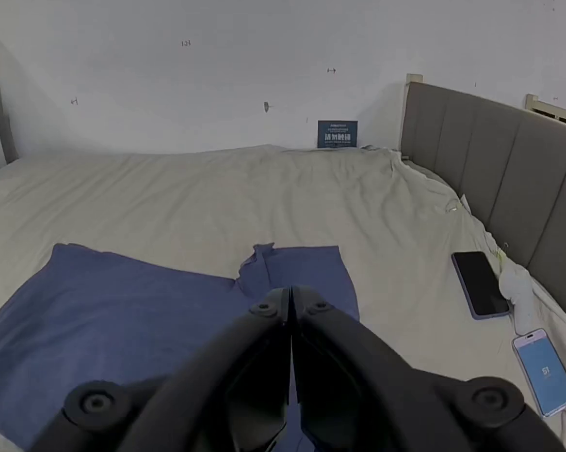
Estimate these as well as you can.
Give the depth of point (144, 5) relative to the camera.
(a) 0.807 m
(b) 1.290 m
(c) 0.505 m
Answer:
a
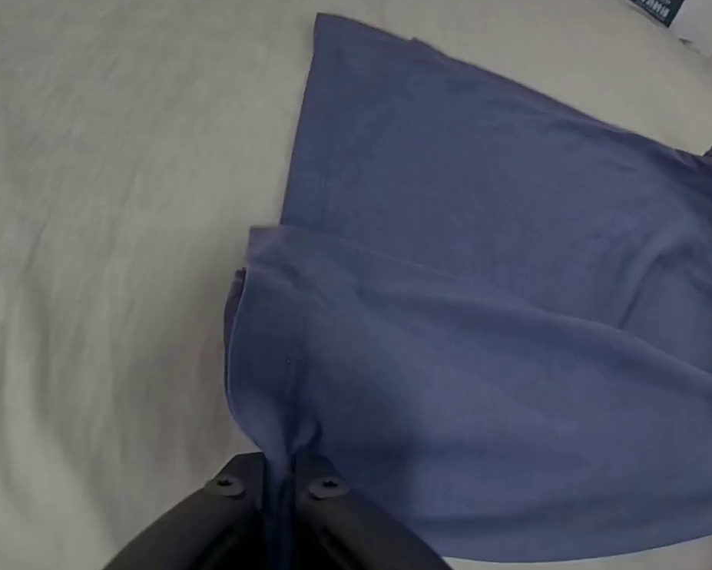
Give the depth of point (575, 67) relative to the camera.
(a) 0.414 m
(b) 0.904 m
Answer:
a
